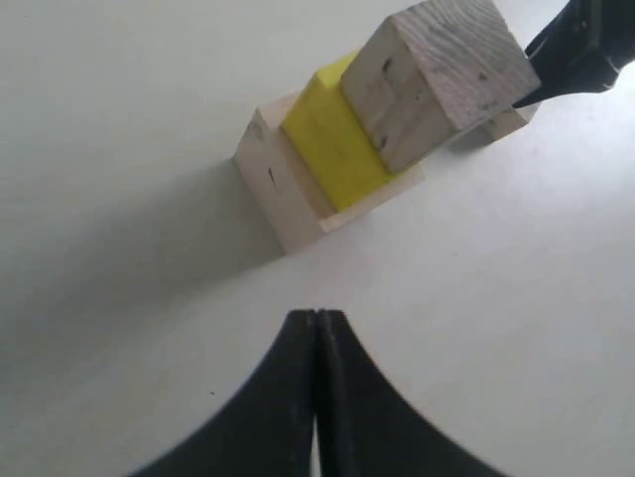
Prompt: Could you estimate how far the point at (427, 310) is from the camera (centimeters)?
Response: 36.4 centimeters

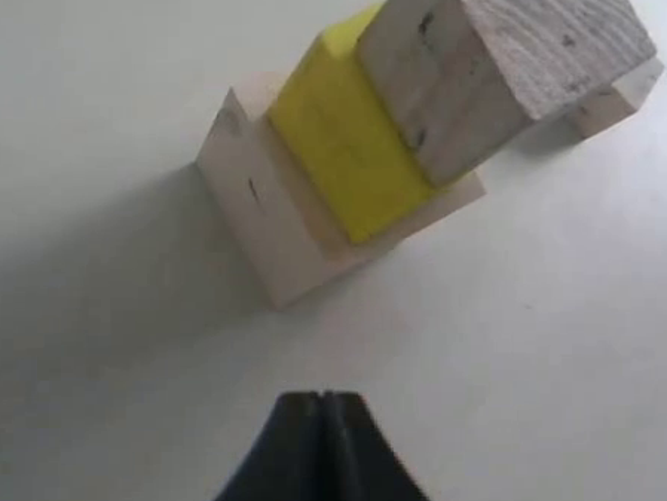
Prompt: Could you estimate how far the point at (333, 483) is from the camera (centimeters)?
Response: 9.2 centimeters

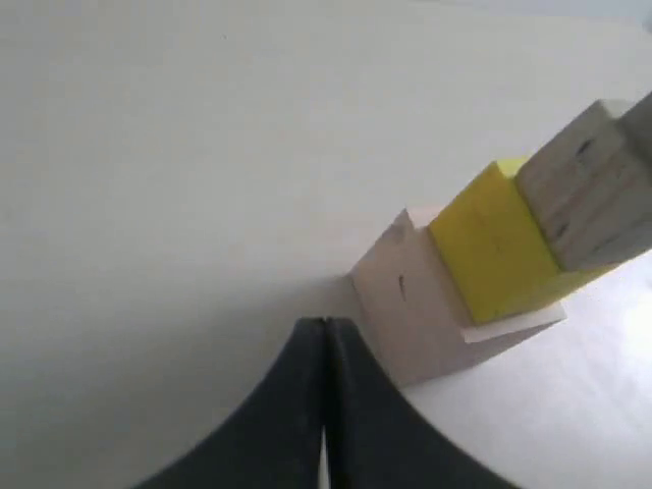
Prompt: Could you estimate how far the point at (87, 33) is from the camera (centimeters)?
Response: 37.2 centimeters

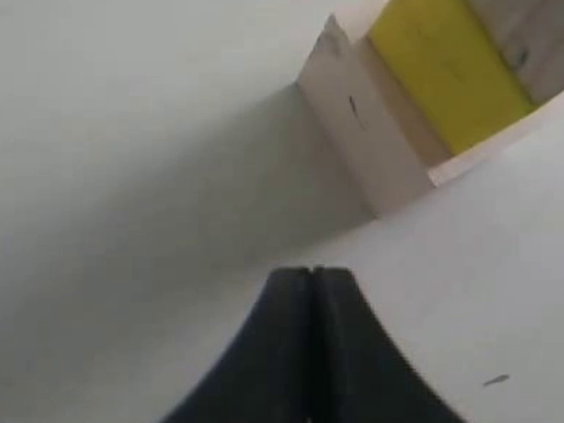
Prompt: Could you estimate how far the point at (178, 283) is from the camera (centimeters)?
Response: 32.2 centimeters

